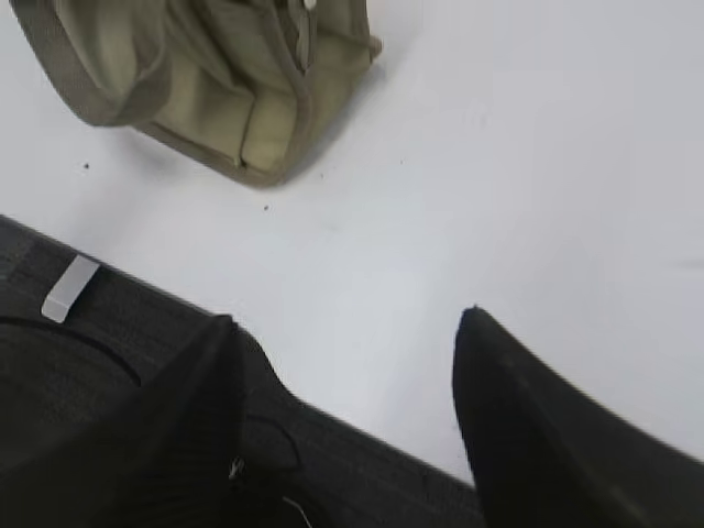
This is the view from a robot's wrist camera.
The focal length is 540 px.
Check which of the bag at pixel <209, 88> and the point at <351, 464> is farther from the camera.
point at <351, 464>
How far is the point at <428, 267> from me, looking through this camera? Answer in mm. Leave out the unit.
351
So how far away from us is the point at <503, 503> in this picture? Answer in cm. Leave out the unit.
9.1
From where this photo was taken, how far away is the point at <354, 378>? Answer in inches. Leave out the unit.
12.8
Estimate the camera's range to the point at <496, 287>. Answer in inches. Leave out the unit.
13.5
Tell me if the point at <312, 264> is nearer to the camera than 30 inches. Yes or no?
yes
